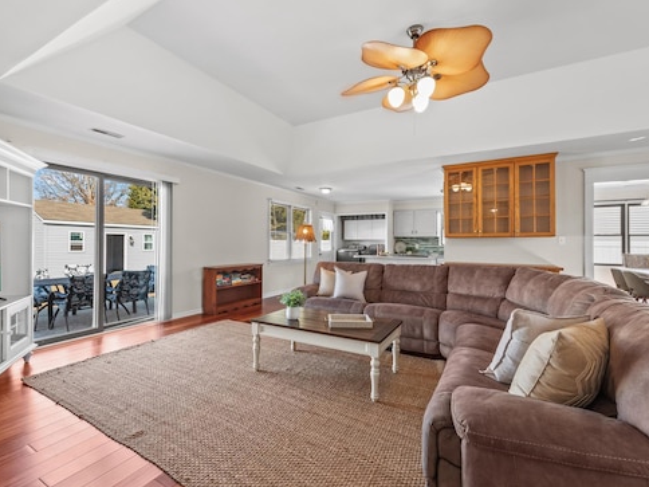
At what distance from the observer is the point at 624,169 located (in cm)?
434

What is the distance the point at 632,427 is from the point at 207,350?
3263 mm

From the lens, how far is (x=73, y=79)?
2.76 meters

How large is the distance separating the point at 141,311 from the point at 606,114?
6300 millimetres

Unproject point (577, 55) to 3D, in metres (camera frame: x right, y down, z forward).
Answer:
(2.50, -1.85, 3.38)

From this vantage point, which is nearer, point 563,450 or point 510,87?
point 563,450

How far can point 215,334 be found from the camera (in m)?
3.98

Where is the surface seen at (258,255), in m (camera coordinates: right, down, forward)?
(-1.35, 0.26, 6.53)

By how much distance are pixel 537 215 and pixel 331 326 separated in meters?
3.47

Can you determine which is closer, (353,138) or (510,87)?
(510,87)

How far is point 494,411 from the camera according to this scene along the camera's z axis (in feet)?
3.99

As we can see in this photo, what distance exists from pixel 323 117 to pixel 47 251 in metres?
3.99

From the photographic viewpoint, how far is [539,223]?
14.6 feet

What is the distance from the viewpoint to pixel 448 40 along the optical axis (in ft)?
6.77

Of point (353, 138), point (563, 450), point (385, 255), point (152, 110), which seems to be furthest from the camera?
point (385, 255)

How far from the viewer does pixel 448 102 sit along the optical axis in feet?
13.7

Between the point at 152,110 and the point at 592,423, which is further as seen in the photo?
the point at 152,110

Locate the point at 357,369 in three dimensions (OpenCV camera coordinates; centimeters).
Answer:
(30, 116, 297)

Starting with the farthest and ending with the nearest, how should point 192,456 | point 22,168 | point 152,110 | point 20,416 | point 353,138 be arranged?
point 353,138
point 152,110
point 22,168
point 20,416
point 192,456

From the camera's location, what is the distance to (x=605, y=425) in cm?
113

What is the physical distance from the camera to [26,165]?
113 inches

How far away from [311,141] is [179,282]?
9.88ft

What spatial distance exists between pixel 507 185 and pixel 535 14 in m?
2.31
